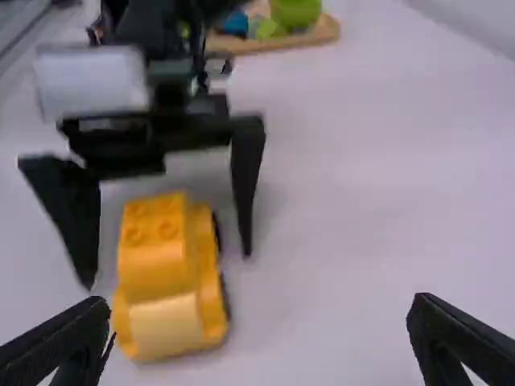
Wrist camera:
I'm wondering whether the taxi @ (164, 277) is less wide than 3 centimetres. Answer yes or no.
no
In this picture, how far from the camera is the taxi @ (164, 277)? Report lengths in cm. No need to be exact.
The camera is 15 centimetres from the taxi @ (164, 277).
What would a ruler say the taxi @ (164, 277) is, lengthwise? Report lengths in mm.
86 millimetres, roughly.
